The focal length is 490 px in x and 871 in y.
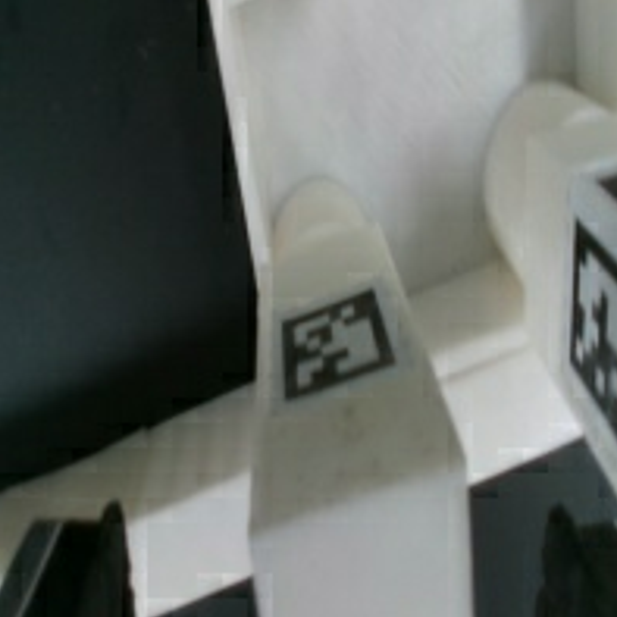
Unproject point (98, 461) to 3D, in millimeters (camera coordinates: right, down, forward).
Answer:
(-70, 29, 166)

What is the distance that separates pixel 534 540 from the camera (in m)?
0.192

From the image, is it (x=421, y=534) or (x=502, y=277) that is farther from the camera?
(x=502, y=277)

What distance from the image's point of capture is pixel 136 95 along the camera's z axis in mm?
143

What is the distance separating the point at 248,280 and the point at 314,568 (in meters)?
0.093

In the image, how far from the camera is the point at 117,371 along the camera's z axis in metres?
0.163

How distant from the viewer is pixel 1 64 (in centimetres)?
13.9

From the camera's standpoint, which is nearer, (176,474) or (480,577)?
(176,474)

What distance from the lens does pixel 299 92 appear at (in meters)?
0.146

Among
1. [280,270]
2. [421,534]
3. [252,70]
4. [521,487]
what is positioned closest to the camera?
[421,534]

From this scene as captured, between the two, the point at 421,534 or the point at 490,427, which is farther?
the point at 490,427

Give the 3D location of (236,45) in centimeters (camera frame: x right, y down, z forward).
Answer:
(-1.8, -3.8, 12.5)

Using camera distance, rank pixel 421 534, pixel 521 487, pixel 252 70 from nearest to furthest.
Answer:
pixel 421 534 → pixel 252 70 → pixel 521 487

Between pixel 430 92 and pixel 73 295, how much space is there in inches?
4.59

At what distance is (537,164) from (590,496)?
0.331 feet

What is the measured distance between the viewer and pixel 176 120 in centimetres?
14.6

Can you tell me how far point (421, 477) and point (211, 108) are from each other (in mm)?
100

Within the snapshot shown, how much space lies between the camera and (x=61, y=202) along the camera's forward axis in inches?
5.88

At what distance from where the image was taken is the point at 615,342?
0.327 feet

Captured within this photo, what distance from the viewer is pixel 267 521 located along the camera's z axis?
0.072 metres

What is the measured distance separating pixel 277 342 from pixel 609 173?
0.248 ft

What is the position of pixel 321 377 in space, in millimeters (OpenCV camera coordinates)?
(2, 7, 91)

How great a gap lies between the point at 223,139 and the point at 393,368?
0.080m
